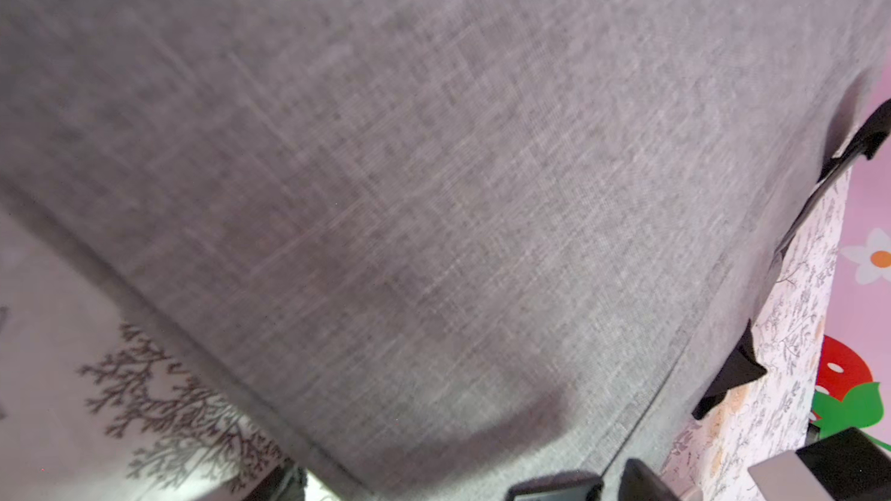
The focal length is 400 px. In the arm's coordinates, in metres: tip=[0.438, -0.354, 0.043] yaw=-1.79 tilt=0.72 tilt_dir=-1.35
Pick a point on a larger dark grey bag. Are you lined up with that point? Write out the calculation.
Larger dark grey bag: at (418, 136)
Going straight down, the gripper lands at: (467, 471)
Gap right in the picture ≈ -0.022 m
Gap up in the picture ≈ 0.071 m
Picture right, in the arm's axes = (cos(yaw), sin(yaw)) = (cos(-1.79), sin(-1.79)) = (-0.217, -0.976)
Picture up, in the arm's axes = (-sin(yaw), cos(yaw)) = (0.976, -0.217)
Move = gap right × picture right + gap up × picture up = -0.022 × (-0.217, -0.976) + 0.071 × (0.976, -0.217) = (0.074, 0.006) m
Goal = tip + move = (0.438, -0.354) + (0.074, 0.006) = (0.512, -0.348) m
Distance to move = √(0.074² + 0.006²) = 0.074 m
Lined up (within 0.02 m)? 0.074 ≥ 0.02, so no
